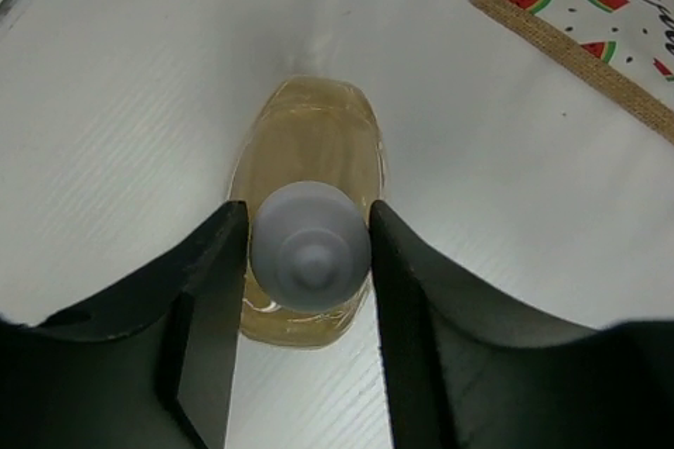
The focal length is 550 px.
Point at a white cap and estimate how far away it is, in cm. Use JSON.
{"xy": [310, 255], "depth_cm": 12.5}
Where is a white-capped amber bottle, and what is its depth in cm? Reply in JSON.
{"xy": [315, 133], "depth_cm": 16.8}
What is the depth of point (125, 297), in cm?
8.3
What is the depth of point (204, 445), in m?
0.09
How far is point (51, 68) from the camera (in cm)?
30.4
